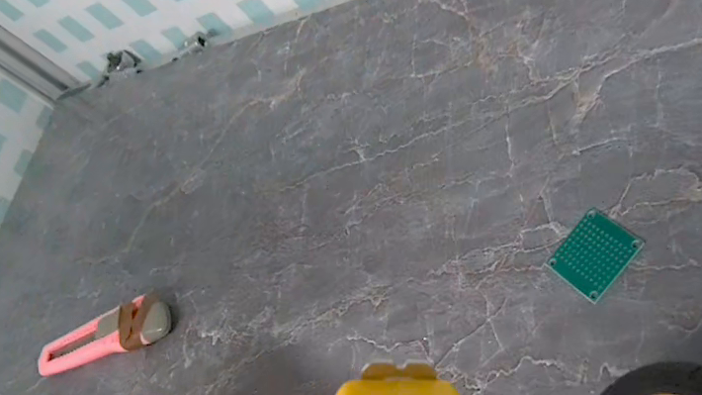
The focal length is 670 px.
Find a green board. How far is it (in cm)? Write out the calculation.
Position in the image: (599, 247)
Edge pixels: (570, 284), (617, 224)
Apparent span = √((617 - 570)² + (284 - 224)²) = 76 px
Physical span ≈ 3.0 cm
Distance = focal length × physical span / apparent span = 670 × 3.0 / 76 = 26.4 cm
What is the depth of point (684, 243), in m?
0.257
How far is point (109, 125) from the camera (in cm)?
63.7
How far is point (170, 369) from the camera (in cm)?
42.8
